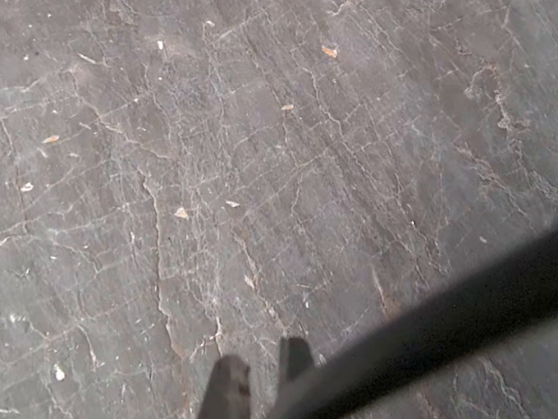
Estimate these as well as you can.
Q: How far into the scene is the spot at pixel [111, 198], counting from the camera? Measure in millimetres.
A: About 245 mm.
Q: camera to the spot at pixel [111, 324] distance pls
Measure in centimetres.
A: About 24.1 cm.
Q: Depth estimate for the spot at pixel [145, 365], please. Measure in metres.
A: About 0.244 m.
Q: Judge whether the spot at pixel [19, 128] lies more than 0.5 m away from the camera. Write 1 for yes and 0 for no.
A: 0
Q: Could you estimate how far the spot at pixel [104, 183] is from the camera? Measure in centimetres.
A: About 24.5 cm.
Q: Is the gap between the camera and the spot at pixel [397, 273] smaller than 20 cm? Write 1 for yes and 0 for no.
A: 0
